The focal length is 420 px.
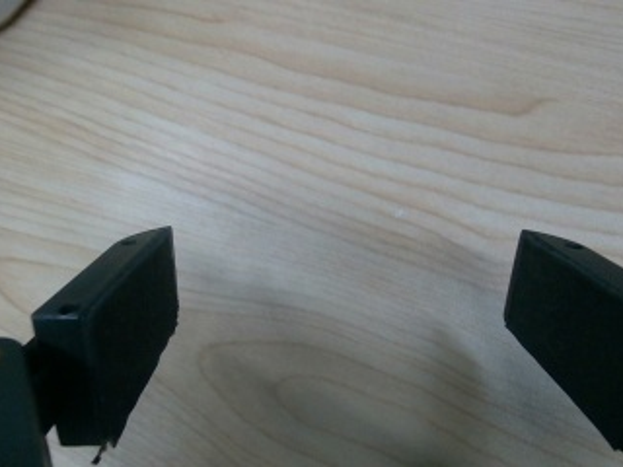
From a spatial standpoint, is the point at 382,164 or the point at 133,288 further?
the point at 382,164

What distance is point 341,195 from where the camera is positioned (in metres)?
0.137

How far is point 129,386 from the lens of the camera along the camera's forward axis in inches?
2.84

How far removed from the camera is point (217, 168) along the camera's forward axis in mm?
143

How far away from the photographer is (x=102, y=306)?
0.064 meters

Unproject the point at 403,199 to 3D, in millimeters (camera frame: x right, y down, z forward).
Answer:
(30, -11, 137)

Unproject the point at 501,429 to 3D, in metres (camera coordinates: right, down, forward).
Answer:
(0.047, 0.049, 0.106)

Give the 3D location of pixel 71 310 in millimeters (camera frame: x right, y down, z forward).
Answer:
(-35, 11, 61)

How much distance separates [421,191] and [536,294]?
58mm

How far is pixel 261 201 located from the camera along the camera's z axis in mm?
136

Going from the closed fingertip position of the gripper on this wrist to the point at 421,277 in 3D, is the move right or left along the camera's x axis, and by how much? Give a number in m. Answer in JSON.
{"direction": "right", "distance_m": 0.026}

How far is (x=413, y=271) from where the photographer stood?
12.5 centimetres

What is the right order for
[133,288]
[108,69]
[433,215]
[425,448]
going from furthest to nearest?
[108,69]
[433,215]
[425,448]
[133,288]

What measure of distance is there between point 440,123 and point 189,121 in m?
0.091

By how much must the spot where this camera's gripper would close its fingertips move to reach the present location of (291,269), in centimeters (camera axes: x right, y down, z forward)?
(-1.2, 0.4, 1.3)

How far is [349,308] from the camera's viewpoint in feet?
0.393

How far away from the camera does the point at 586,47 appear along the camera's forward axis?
0.172 metres

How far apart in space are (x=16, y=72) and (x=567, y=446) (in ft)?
0.735

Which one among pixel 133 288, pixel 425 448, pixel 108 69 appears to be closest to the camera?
pixel 133 288

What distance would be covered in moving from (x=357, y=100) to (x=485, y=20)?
0.242 ft

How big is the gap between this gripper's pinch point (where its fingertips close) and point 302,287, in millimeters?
16

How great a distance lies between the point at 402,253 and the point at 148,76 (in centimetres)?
11.9

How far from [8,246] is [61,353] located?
3.55 inches

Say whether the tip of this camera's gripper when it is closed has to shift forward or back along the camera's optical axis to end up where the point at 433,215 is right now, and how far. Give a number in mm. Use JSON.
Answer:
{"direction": "forward", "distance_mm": 21}

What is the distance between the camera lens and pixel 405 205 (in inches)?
5.34

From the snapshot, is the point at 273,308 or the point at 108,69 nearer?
the point at 273,308
